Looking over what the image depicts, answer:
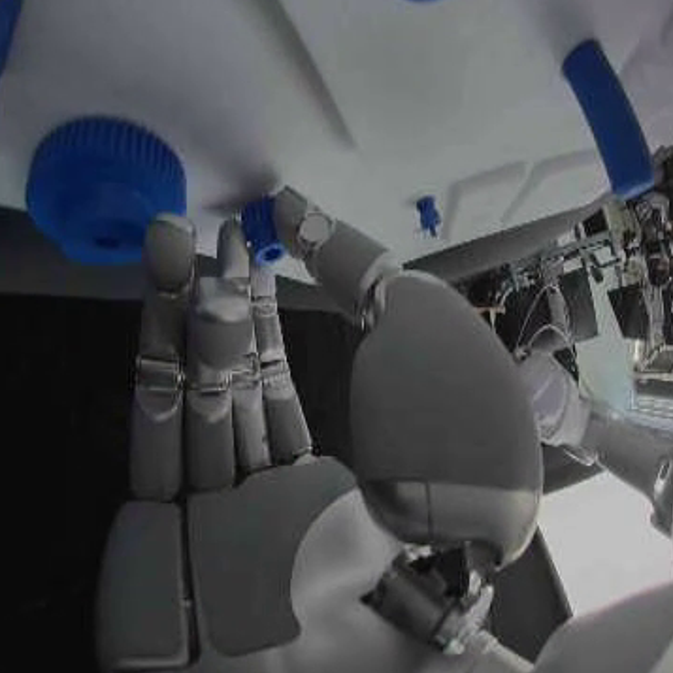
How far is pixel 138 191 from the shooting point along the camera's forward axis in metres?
0.057

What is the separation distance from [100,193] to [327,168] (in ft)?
0.301

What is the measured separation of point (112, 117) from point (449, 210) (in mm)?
201

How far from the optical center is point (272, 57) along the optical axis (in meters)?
0.051

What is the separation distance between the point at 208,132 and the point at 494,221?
253 mm

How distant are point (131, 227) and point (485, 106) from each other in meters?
0.137

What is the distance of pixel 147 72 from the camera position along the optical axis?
4.0 centimetres

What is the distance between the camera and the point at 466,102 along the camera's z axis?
0.244 feet

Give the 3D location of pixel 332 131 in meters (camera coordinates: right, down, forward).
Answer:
(-0.001, -0.063, 0.085)

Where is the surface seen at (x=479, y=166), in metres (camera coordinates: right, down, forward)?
(0.087, -0.079, 0.125)

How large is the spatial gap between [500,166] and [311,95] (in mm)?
129

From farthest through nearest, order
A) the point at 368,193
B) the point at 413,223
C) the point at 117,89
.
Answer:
1. the point at 413,223
2. the point at 368,193
3. the point at 117,89

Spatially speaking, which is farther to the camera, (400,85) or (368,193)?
(368,193)

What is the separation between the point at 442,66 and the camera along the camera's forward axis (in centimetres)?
5.9

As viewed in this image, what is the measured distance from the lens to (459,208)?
161mm

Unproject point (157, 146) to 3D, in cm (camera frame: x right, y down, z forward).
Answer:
(-5.6, -4.7, 5.8)

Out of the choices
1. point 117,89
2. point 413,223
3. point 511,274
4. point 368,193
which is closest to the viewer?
point 117,89

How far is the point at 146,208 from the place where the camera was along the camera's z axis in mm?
61

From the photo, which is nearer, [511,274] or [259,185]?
[259,185]

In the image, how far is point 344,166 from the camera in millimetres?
108

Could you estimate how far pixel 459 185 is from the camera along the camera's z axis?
14.1 cm

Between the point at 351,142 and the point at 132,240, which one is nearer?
the point at 132,240
